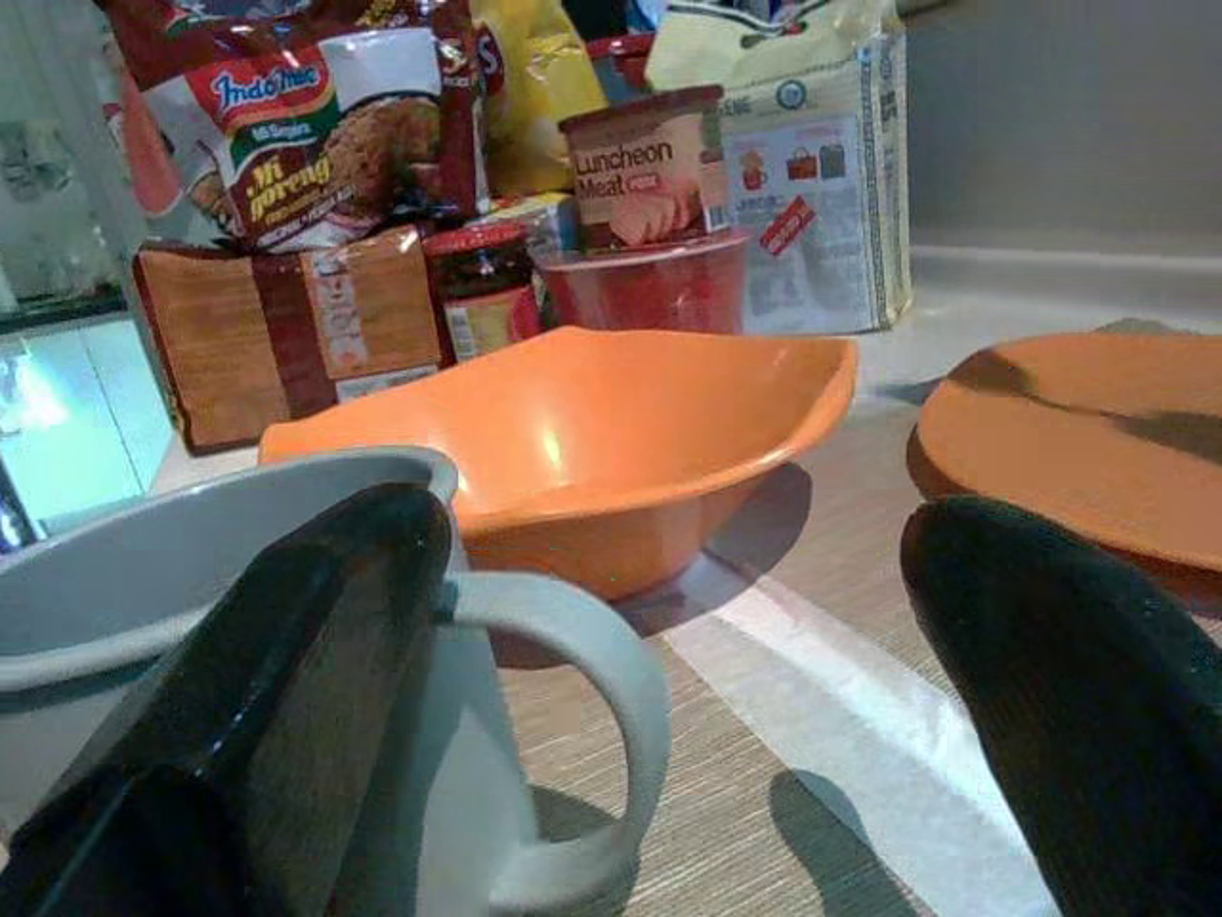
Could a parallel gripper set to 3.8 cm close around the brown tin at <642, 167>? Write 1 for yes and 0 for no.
0
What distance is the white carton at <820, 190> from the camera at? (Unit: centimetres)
48.2
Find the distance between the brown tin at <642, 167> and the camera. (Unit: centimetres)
41.8
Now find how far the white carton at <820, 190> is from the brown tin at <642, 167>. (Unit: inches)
5.1
